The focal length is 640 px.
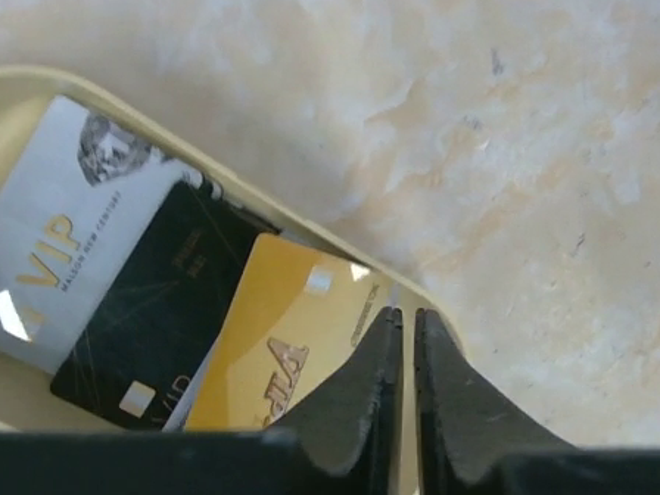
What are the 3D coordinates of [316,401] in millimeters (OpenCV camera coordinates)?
(-2, 22, 92)

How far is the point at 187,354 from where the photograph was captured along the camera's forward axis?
232 mm

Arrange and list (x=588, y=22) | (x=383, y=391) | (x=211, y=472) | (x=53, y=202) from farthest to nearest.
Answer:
(x=588, y=22)
(x=53, y=202)
(x=383, y=391)
(x=211, y=472)

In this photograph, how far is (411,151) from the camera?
245 mm

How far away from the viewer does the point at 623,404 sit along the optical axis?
0.873 ft

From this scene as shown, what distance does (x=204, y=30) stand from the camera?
0.234m

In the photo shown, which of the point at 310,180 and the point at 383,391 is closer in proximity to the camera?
the point at 383,391

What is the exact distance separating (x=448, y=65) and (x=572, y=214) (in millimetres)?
80

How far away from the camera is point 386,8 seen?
239 mm

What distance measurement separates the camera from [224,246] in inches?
9.07

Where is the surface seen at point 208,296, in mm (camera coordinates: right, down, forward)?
(-42, 17, 231)

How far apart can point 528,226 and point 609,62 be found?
0.075 m

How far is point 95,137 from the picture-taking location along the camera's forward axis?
224 millimetres

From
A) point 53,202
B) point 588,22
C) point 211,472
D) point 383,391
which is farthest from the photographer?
point 588,22

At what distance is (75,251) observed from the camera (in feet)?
0.745

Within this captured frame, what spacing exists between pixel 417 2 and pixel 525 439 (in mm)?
202

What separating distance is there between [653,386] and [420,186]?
139mm

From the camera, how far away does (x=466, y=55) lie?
24.4cm

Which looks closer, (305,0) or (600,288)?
(305,0)

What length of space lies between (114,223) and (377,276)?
0.306 feet

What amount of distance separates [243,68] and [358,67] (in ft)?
0.139

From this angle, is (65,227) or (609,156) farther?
(609,156)

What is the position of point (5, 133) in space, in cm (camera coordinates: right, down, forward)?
(-10.7, -3.8, 22.5)
